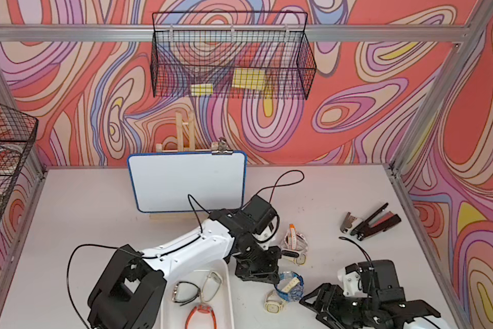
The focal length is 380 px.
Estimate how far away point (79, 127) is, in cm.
114.1
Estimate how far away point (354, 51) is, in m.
0.977
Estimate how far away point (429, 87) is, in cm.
103.7
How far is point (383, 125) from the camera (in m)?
1.149
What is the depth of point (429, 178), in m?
1.100
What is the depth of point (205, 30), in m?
0.892
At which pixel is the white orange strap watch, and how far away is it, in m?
(293, 240), 0.987 m
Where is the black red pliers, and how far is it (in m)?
(381, 219), 1.075 m
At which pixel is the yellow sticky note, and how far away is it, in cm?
(248, 78), 91.1 cm
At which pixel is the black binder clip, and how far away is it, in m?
(221, 150), 0.921 m
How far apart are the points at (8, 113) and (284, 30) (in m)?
0.666
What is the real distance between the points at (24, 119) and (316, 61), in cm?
74.6
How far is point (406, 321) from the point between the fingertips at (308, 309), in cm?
28.3
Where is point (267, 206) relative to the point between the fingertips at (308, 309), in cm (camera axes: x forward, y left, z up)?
-11.4, 11.4, 23.6
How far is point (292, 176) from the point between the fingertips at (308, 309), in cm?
30.7
